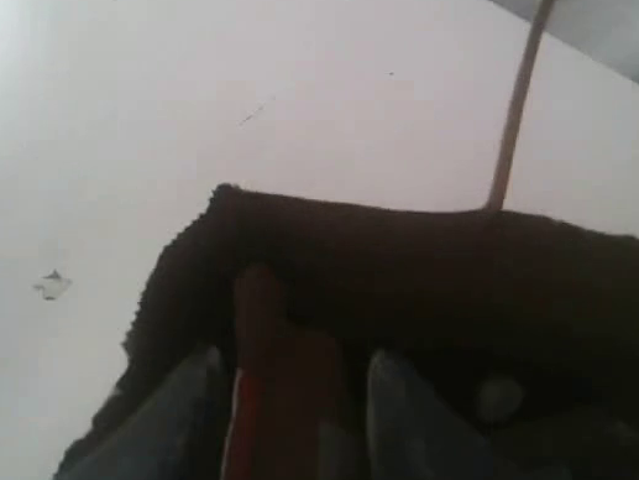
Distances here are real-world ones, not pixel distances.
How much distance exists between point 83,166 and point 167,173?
0.07 meters

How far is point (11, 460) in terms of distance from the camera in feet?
1.26

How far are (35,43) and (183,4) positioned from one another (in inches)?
5.73

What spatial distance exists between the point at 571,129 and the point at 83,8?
46.7cm

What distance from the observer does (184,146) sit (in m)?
0.50

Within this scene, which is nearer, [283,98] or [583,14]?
[283,98]

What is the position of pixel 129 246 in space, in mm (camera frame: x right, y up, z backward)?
(-145, -5, -458)

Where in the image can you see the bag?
(419, 260)

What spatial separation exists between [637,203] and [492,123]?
12.3 cm

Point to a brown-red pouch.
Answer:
(277, 432)

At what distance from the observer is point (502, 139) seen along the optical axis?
0.50 m

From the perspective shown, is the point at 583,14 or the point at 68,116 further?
the point at 583,14

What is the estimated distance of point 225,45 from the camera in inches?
22.07

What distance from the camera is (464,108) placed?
514mm

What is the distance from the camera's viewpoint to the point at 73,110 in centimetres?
52.7

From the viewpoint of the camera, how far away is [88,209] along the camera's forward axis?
1.560 ft

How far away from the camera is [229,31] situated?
570mm

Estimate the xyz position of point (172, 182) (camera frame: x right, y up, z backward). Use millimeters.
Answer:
(-119, 46, -487)
